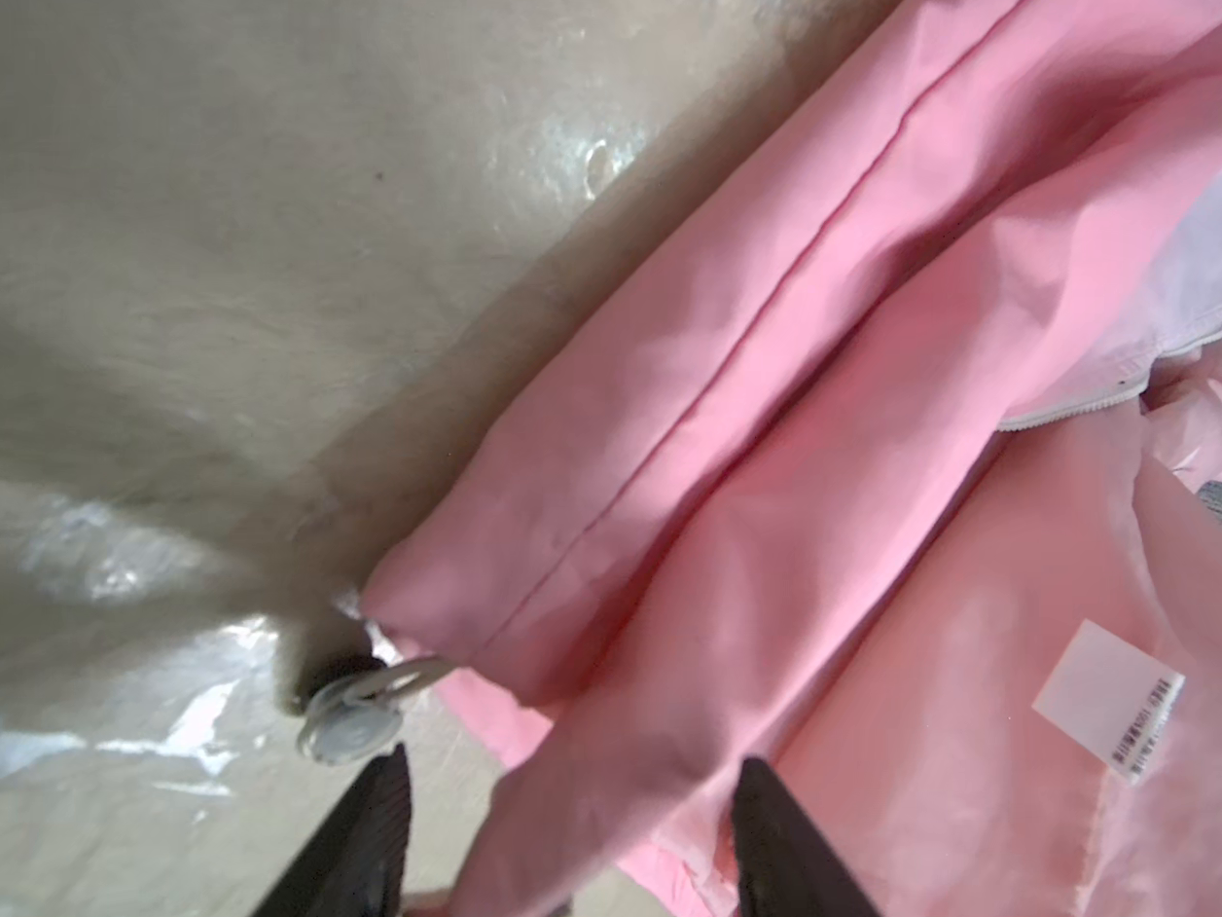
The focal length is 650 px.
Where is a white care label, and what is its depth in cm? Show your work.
Pixel: (1107, 698)
Endpoints: (1083, 746), (1140, 650)
Size in pixels = √((1140 − 1083)² + (746 − 650)²) = 112 px
True size ≈ 3.1 cm
Depth = focal length × true size ÷ size in pixels = 650 × 3.1 ÷ 112 = 18.0 cm
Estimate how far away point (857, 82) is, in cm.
12.2
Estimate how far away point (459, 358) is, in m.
0.108
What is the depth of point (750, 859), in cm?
9.0
